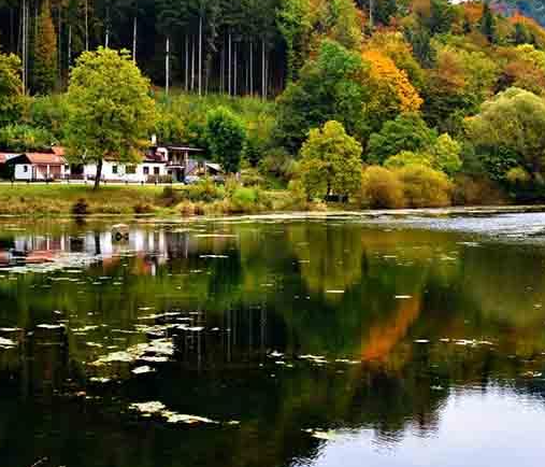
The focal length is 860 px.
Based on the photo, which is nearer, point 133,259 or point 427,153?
point 133,259

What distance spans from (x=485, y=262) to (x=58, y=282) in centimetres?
1498

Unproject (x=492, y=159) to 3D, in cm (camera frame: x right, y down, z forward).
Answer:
(1982, -665, 7801)

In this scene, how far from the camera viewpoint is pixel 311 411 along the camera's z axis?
12.6m

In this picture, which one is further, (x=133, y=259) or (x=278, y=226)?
(x=278, y=226)

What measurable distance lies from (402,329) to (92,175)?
61.1 metres

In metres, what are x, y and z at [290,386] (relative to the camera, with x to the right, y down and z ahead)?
(0.29, 2.46, 13.96)

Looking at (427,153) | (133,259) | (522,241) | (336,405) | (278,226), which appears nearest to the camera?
(336,405)

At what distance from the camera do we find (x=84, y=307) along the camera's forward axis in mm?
20770

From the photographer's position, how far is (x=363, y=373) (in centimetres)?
1475

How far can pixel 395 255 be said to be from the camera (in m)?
32.9

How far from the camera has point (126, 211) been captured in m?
59.1

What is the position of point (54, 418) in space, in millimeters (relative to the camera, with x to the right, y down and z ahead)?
(-3042, 2567, 12002)

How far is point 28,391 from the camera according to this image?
44.0ft

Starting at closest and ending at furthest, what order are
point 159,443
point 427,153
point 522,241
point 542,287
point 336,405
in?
point 159,443 → point 336,405 → point 542,287 → point 522,241 → point 427,153

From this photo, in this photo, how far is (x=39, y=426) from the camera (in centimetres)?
1162

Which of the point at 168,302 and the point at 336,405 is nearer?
the point at 336,405

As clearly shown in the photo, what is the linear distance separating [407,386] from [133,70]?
5438 cm

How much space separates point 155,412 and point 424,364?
5420 millimetres

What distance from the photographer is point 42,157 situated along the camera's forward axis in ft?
233

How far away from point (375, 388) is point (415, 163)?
61.7 m

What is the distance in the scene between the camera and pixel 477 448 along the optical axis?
11377 millimetres

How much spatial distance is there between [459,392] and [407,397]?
0.98 metres
